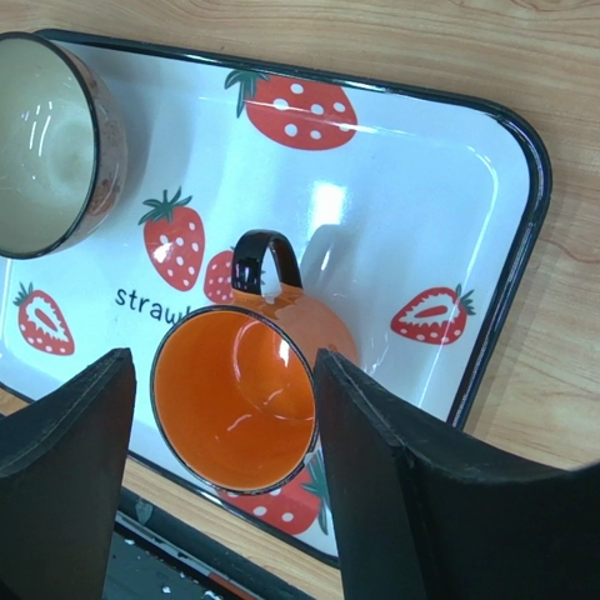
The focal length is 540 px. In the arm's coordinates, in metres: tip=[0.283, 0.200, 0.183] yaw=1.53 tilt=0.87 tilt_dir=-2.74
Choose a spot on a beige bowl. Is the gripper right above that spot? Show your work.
Beige bowl: at (33, 146)
Where the gripper would land: (362, 294)
Offset right in the picture ≈ -0.219 m
Offset up in the picture ≈ 0.092 m
Picture right, in the arm's axes = (cos(yaw), sin(yaw)) = (cos(1.53), sin(1.53)) = (0.041, 0.999)
Picture up, in the arm's axes = (-sin(yaw), cos(yaw)) = (-0.999, 0.041)
Move = offset right · picture right + offset up · picture up = -0.219 · (0.041, 0.999) + 0.092 · (-0.999, 0.041) = (-0.101, -0.215) m
Goal = tip + move = (0.283, 0.200) + (-0.101, -0.215) = (0.182, -0.015) m
Length of the move = √((-0.101)² + (-0.215)²) = 0.238 m
Lined up (within 0.02 m)? 0.238 ≥ 0.02, so no
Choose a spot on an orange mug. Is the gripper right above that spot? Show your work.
Orange mug: at (236, 353)
Where the gripper would land: (362, 294)
Offset right in the picture ≈ -0.072 m
Offset up in the picture ≈ -0.039 m
Picture right, in the arm's axes = (cos(yaw), sin(yaw)) = (cos(1.53), sin(1.53)) = (0.041, 0.999)
Picture up, in the arm's axes = (-sin(yaw), cos(yaw)) = (-0.999, 0.041)
Move = offset right · picture right + offset up · picture up = -0.072 · (0.041, 0.999) + (-0.039) · (-0.999, 0.041) = (0.036, -0.074) m
Goal = tip + move = (0.283, 0.200) + (0.036, -0.074) = (0.319, 0.126) m
Length of the move = √(0.036² + (-0.074)²) = 0.082 m
Lined up (within 0.02 m)? 0.082 ≥ 0.02, so no
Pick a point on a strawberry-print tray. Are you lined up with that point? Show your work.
Strawberry-print tray: at (391, 171)
Where the gripper would land: (362, 294)
Offset right in the picture ≈ 0.014 m
Offset up in the picture ≈ 0.066 m
Picture right, in the arm's axes = (cos(yaw), sin(yaw)) = (cos(1.53), sin(1.53)) = (0.041, 0.999)
Picture up, in the arm's axes = (-sin(yaw), cos(yaw)) = (-0.999, 0.041)
Move = offset right · picture right + offset up · picture up = 0.014 · (0.041, 0.999) + 0.066 · (-0.999, 0.041) = (-0.065, 0.017) m
Goal = tip + move = (0.283, 0.200) + (-0.065, 0.017) = (0.218, 0.217) m
Length of the move = √((-0.065)² + 0.017²) = 0.067 m
Lined up (within 0.02 m)? 0.067 ≥ 0.02, so no
